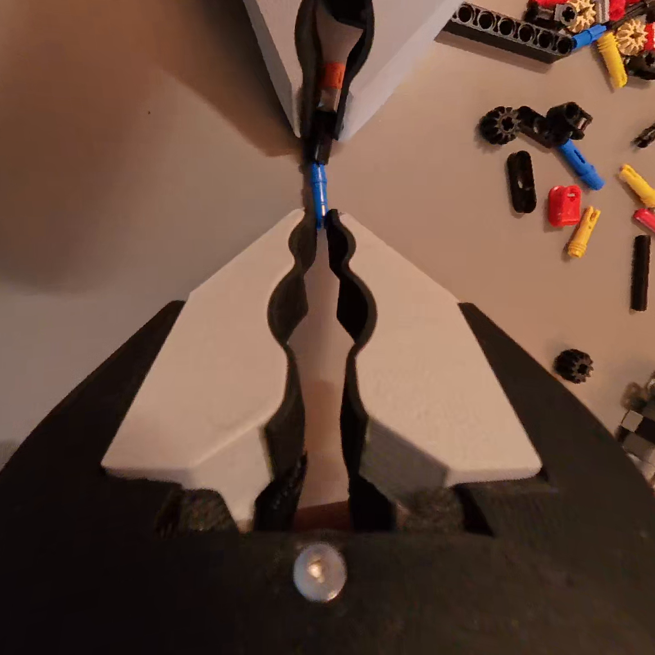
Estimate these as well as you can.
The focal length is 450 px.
The black connector near (322,141) has a depth from the camera of fourteen centimetres.
Weighing point (245,417) against point (375,128) for camera distance, the nearer is point (245,417).
From the viewpoint of this photo, the blue pin near (318,190) is fourteen centimetres away.
The picture puts point (610,62) at a depth of sixteen centimetres.
Looking through the camera, point (93,215) is about thirteen centimetres away.
Point (478,224) lies at roughly seventeen centimetres from the camera.
A straight line from the blue pin near (318,190) to point (610,62) would be twelve centimetres long.
By my estimate, point (420,252) is sixteen centimetres from the camera.
